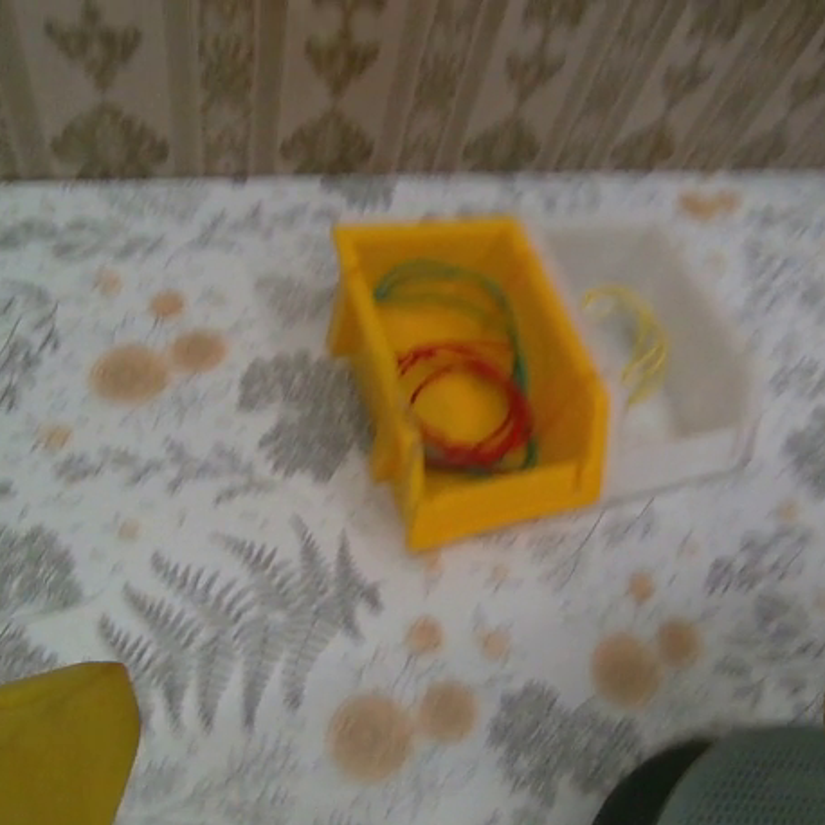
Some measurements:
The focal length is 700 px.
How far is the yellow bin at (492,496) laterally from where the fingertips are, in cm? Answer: right by 1.4 centimetres
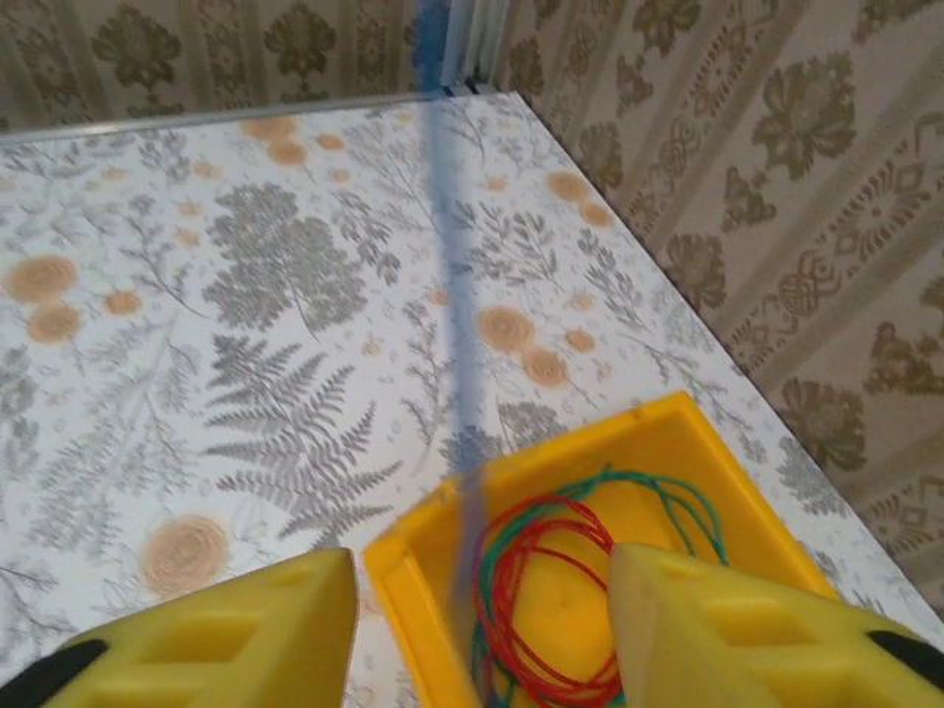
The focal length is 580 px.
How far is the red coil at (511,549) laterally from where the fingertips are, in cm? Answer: right by 1.8 centimetres
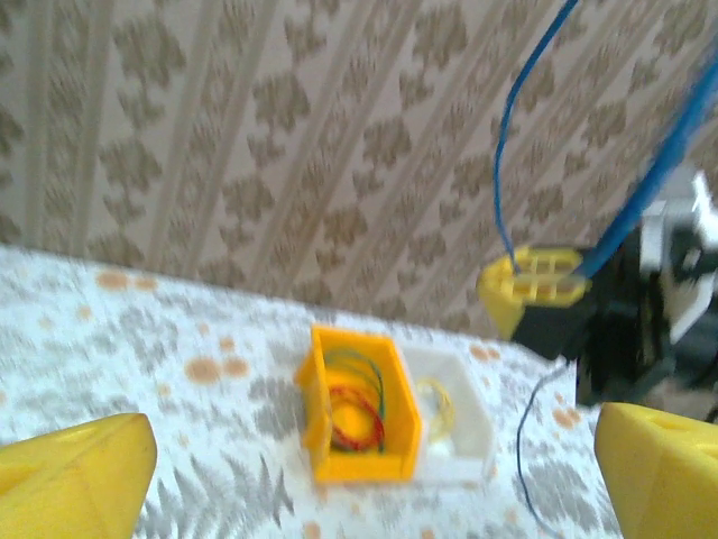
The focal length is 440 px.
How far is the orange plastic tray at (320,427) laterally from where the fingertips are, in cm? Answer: left by 4.9 centimetres
